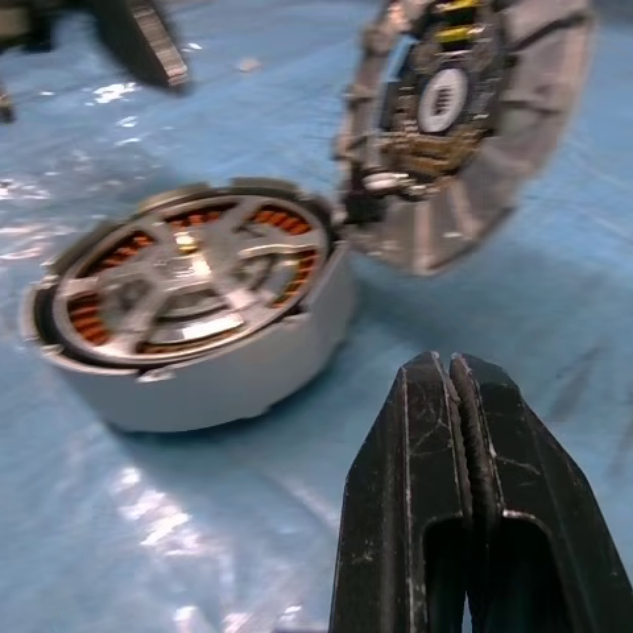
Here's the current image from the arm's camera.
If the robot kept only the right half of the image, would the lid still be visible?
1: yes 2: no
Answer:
1
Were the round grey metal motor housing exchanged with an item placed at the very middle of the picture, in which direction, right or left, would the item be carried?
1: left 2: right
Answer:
1
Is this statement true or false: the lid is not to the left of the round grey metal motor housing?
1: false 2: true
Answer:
2
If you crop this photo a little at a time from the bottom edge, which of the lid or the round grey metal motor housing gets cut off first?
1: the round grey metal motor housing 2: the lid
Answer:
1
